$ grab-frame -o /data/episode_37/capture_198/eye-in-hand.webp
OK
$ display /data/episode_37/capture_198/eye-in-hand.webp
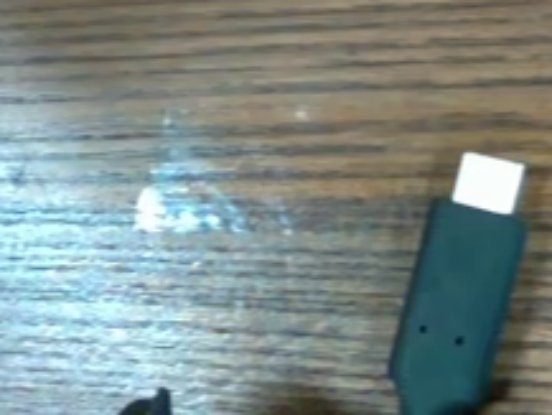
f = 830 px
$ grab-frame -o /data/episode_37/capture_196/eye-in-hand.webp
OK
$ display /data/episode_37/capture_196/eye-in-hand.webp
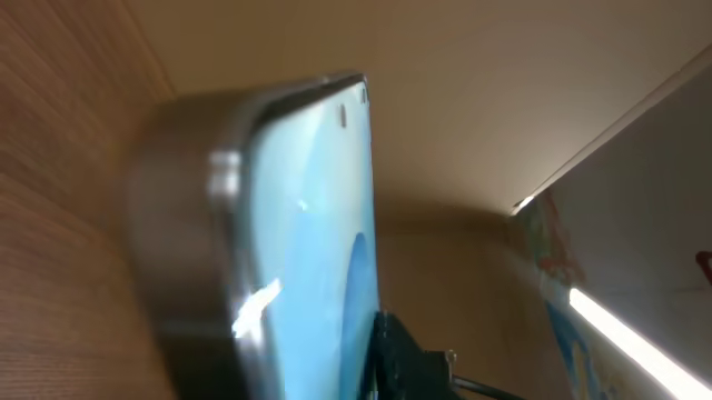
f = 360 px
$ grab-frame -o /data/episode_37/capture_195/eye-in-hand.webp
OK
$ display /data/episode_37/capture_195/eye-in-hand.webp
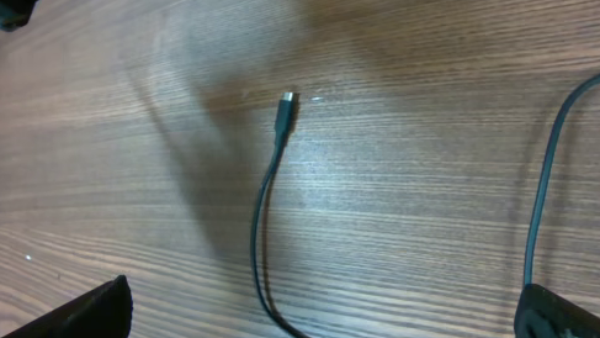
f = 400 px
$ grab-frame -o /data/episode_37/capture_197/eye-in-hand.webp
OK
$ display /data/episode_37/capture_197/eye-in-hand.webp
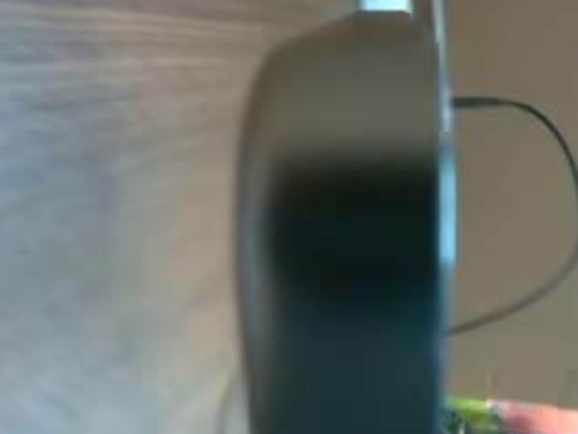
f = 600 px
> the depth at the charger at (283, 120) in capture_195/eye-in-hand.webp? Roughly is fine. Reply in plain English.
Approximately 293 millimetres.
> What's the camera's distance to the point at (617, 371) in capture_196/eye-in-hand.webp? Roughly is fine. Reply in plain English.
2388 millimetres or so.
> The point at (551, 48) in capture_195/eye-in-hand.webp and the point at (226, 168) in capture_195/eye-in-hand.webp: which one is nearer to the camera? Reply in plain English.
The point at (551, 48) in capture_195/eye-in-hand.webp, by the look of it.
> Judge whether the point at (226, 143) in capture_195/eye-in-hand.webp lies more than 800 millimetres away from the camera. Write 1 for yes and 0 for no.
0
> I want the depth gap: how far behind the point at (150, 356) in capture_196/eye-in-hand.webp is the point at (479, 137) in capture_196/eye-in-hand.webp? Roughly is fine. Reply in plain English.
The gap is 286 millimetres.
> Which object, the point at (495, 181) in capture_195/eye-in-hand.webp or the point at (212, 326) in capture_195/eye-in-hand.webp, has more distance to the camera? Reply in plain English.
The point at (212, 326) in capture_195/eye-in-hand.webp is the farther one.
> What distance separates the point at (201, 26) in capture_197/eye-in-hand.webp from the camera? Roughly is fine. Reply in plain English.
Around 215 millimetres.
